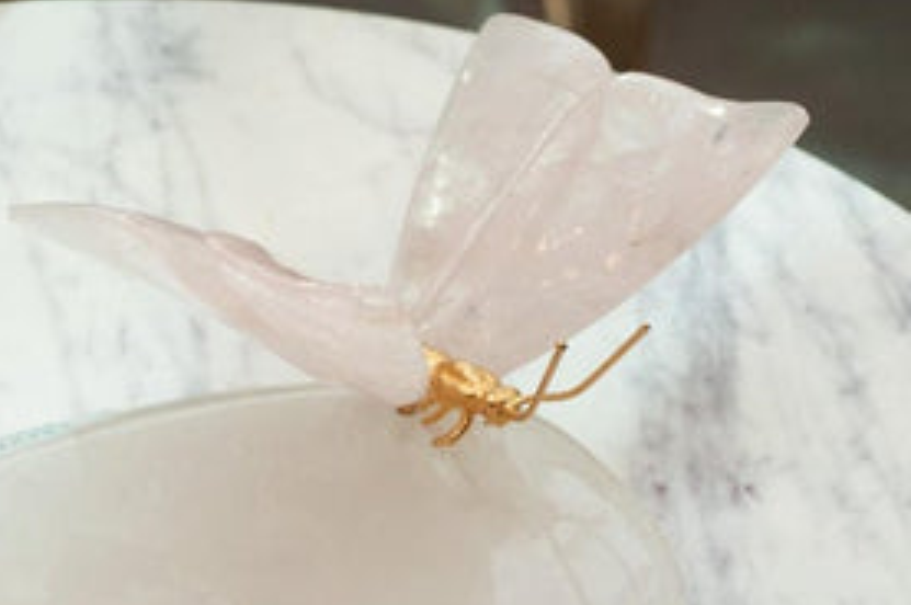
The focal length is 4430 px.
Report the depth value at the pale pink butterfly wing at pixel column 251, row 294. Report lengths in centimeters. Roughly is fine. 112 cm
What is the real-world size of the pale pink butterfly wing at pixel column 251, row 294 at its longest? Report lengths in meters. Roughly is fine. 0.11 m
